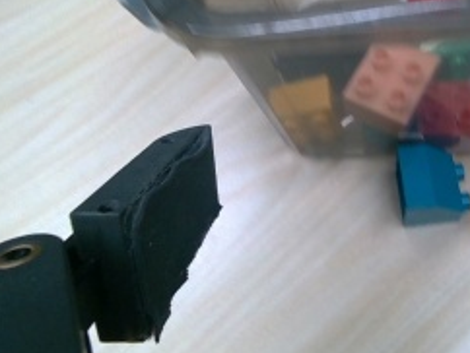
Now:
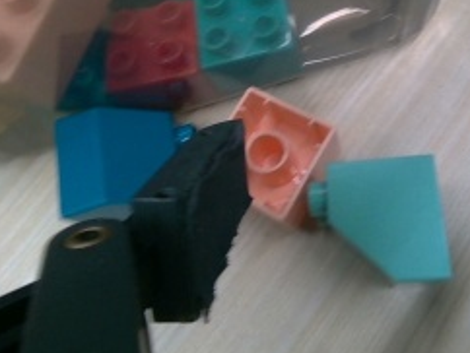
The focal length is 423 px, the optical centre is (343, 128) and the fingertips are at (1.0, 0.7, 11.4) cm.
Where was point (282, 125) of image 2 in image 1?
out of view
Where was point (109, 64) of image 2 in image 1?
[426, 116]
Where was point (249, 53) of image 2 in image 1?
out of view
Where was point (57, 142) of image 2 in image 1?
[399, 160]
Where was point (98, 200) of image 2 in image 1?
[430, 201]
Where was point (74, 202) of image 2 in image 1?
[413, 199]
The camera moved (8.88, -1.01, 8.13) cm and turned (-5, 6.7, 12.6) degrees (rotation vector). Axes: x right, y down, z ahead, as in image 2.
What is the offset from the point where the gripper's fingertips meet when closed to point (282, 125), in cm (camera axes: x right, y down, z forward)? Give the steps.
Match in image 1: out of view, so can't triangulate
Depth by eye: about 13.5 cm
Right of the camera = (x - centre x) * depth / focal length = (282 - 343) * 13.5 / 423 = -1.9 cm
Down from the camera = (y - centre y) * depth / focal length = (125 - 128) * 13.5 / 423 = -0.1 cm
Offset = (right, down, depth) - fingertips = (-1.9, -0.1, 13.5) - (1.0, 0.7, 11.4) = (-2.9, -0.8, 2.1) cm
Is that point where the fingertips would close? no
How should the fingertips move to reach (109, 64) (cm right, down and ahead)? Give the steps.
Match in image 1: (426, 116)
Lens distortion: small
Corrected for the turn = (426, 116) rotated by (5, -6.7, -12.6) degrees = (368, 67)
Parallax in x = 368 - 109 = 259 px
Pixels from centre = 368 - 343 = 25 px
Depth = (focal length * move right - pixels from centre * move ahead) / parallax = (423 * 8.88 - 25 * 8.13) / 259 = (3756.24 - 203.25) / 259 = 3552.99 / 259 = 13.7 cm
Right of the camera = (x - centre x) * depth / focal length = (109 - 343) * 13.7 / 423 = -7.6 cm
Down from the camera = (y - centre y) * depth / focal length = (64 - 128) * 13.7 / 423 = -2.1 cm
Offset = (right, down, depth) - fingertips = (-7.6, -2.1, 13.7) - (1.0, 0.7, 11.4) = (-8.6, -2.8, 2.3) cm
Is that point where the fingertips would close? no
